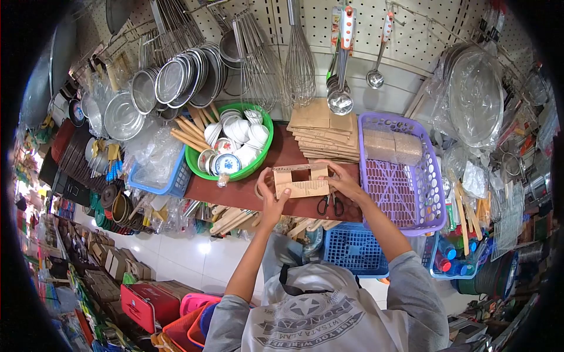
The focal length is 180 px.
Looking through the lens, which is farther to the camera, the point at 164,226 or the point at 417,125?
the point at 164,226

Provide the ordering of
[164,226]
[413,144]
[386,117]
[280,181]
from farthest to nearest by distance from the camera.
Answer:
[164,226] → [386,117] → [413,144] → [280,181]

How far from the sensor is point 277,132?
776mm

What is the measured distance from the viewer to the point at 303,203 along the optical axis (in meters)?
0.63

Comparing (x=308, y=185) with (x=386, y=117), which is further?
(x=386, y=117)

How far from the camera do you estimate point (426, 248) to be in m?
0.67

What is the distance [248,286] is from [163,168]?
0.58 metres

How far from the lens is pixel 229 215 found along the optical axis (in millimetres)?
983

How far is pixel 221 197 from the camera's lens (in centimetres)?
68.3

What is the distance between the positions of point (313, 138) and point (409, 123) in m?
0.45

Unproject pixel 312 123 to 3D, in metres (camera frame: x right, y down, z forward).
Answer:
(0.075, -0.177, 0.573)

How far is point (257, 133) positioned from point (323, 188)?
291 millimetres

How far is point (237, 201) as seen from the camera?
0.69 metres

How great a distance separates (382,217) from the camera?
0.39m

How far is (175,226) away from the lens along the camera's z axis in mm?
1001

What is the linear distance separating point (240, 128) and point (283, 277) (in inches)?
20.37

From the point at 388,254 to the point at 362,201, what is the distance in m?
0.16

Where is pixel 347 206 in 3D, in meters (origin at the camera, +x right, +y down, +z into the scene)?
(0.208, 0.103, 0.619)

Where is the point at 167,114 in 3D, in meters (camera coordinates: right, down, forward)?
(-0.468, -0.242, 0.548)

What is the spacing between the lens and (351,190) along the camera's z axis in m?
0.44

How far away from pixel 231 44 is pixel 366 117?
21.45 inches

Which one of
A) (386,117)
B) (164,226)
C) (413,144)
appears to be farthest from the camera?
(164,226)

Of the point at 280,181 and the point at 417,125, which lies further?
the point at 417,125
